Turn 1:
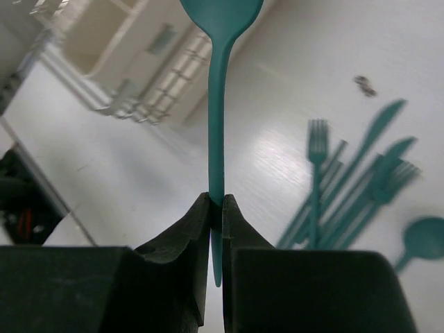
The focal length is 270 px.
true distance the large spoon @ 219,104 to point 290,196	21.9 centimetres
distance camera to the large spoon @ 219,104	11.7 centimetres
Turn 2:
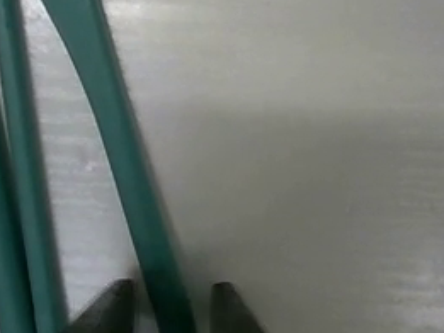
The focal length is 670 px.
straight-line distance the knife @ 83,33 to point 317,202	5.9 centimetres
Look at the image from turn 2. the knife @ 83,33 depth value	13.4 centimetres
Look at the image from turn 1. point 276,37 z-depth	35.4 centimetres
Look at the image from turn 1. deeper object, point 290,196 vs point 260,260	Point 290,196
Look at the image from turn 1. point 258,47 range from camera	36.1 centimetres
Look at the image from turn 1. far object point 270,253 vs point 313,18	Point 313,18
